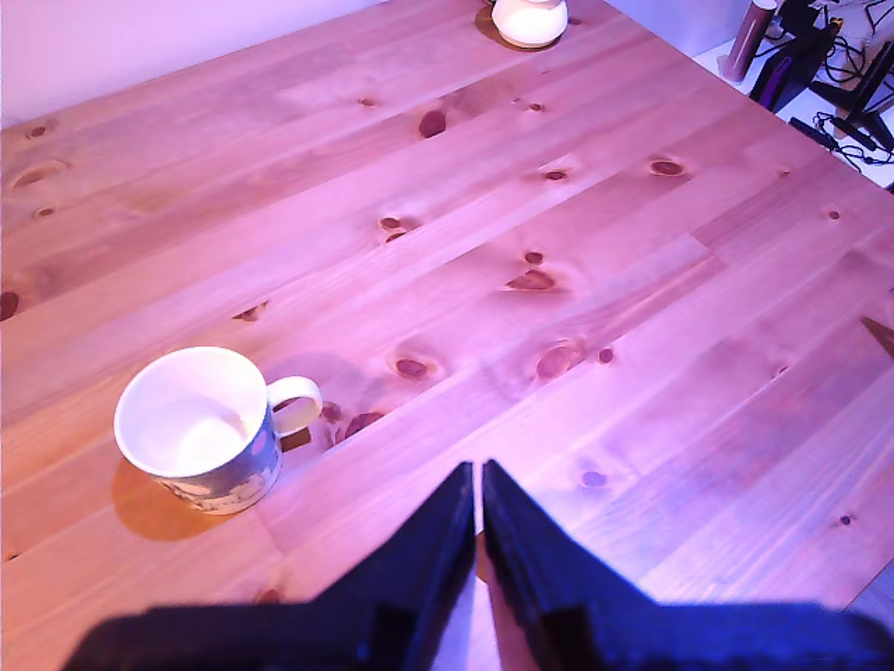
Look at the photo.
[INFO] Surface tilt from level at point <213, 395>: 84 deg
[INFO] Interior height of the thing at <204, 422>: 8.0 cm
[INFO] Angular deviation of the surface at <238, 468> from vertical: 2 deg
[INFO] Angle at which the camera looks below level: 56 deg
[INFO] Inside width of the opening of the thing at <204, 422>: 7.7 cm
